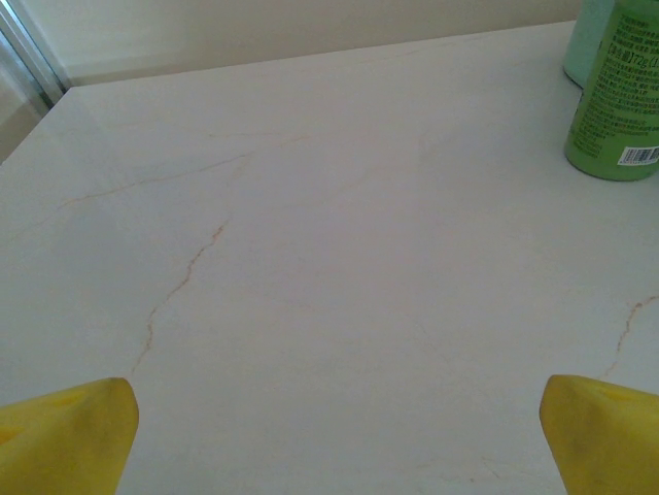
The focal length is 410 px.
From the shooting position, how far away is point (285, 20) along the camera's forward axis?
0.390 metres

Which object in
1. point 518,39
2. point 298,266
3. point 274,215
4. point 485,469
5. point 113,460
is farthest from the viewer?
point 518,39

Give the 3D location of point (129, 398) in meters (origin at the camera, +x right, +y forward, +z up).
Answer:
(-0.046, 0.093, -0.035)

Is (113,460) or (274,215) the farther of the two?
(274,215)

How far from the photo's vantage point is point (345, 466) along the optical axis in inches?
5.71

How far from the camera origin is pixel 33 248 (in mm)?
249

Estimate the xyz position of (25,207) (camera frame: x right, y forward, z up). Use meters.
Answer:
(-0.212, 0.279, 0.027)

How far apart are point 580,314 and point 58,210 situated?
311mm

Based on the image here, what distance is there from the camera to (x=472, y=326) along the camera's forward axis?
0.572 feet

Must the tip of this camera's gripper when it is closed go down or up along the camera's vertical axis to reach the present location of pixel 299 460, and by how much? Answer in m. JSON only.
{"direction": "down", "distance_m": 0.044}

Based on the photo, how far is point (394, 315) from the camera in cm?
18.3

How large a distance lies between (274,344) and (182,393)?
4.3cm

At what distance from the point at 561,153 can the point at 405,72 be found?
0.487ft

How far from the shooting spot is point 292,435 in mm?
154

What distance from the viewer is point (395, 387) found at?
16.1cm

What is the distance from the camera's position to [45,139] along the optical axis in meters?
0.342

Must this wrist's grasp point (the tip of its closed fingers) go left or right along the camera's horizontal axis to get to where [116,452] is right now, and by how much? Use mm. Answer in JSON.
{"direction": "left", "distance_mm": 48}

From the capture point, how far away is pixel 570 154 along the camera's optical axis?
0.228 meters

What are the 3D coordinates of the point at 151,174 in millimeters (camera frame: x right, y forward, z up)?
(-125, 284, 51)

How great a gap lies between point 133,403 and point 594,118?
0.237m

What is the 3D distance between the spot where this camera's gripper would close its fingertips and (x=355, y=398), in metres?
0.072

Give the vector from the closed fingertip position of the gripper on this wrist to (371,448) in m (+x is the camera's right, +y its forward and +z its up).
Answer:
(0.014, 0.054, -0.039)

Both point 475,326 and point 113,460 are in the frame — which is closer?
point 113,460

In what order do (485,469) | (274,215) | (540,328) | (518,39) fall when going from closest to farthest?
1. (485,469)
2. (540,328)
3. (274,215)
4. (518,39)

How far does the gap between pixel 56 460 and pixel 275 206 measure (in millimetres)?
184

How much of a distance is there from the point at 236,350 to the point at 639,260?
189 millimetres

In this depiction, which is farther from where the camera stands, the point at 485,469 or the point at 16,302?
the point at 16,302
